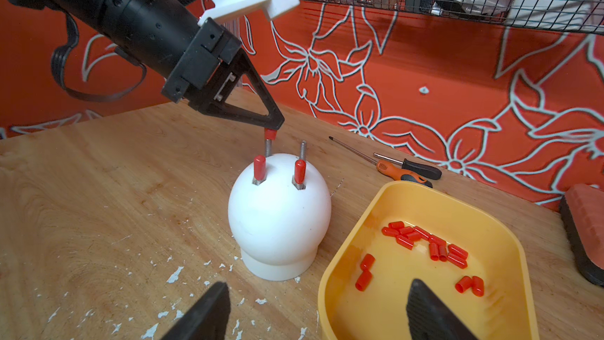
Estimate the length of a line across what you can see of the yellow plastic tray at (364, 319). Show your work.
Actual size ≈ 20.5 cm
Edges: (322, 277), (528, 277)
Size in the image = 528 - 322 = 206 px
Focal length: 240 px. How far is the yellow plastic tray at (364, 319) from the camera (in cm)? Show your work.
Depth = focal length · actual size / size in the image = 240 · 20.5 / 206 = 23.9 cm
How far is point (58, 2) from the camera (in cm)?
18.6
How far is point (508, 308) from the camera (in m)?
0.23
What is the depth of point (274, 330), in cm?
23.3
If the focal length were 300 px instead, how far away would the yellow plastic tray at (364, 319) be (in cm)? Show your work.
Depth = focal length · actual size / size in the image = 300 · 20.5 / 206 = 29.9 cm
